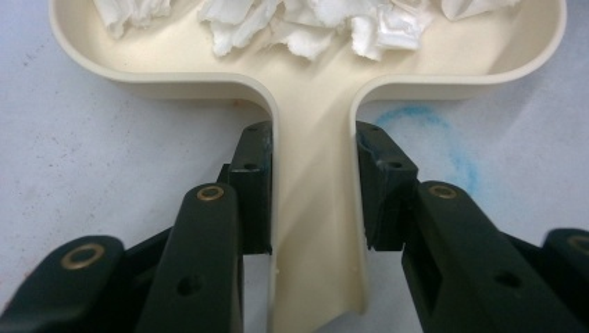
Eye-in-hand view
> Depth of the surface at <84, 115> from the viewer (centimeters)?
Approximately 12.4 centimetres.
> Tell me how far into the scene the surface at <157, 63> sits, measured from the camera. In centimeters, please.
Looks like 10.6 centimetres.
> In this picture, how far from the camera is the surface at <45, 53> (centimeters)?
12.7 centimetres from the camera.
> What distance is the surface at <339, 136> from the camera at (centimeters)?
10.1 centimetres or so.
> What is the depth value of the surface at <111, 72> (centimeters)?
The depth is 8.7 centimetres.
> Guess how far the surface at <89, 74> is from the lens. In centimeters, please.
Its depth is about 12.6 centimetres.
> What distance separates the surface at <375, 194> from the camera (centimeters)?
Looks like 7.7 centimetres.
